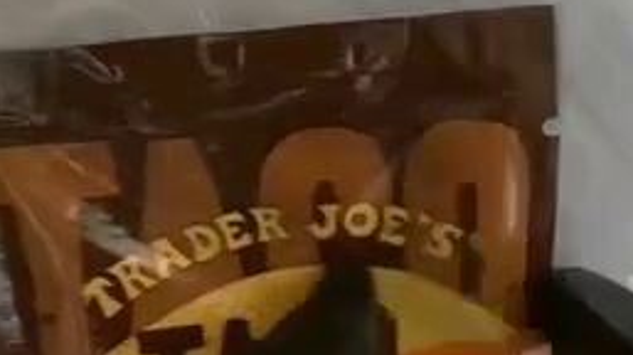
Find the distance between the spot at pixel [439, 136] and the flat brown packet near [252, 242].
Approx. 2.5 cm.
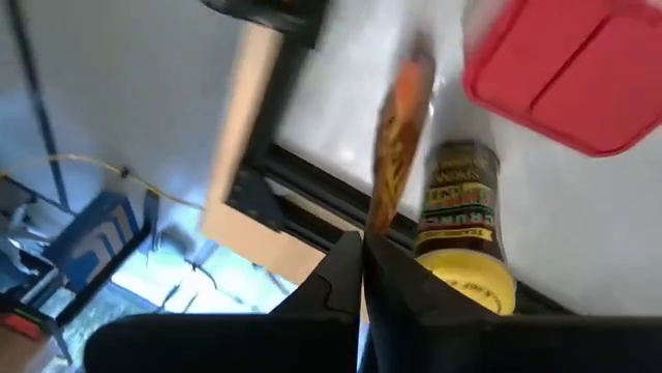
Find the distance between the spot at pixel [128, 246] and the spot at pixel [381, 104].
Approx. 225.3 cm.
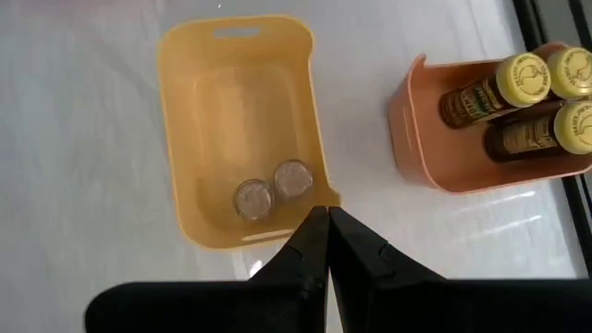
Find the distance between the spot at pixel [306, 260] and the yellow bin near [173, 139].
Approx. 23.0 cm.
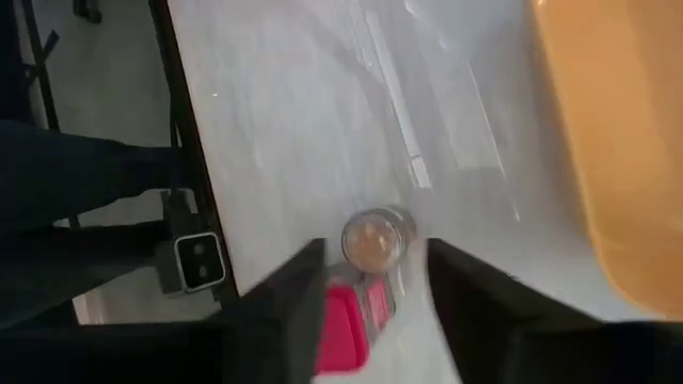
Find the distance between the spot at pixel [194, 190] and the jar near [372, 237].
Approx. 19.2 cm.
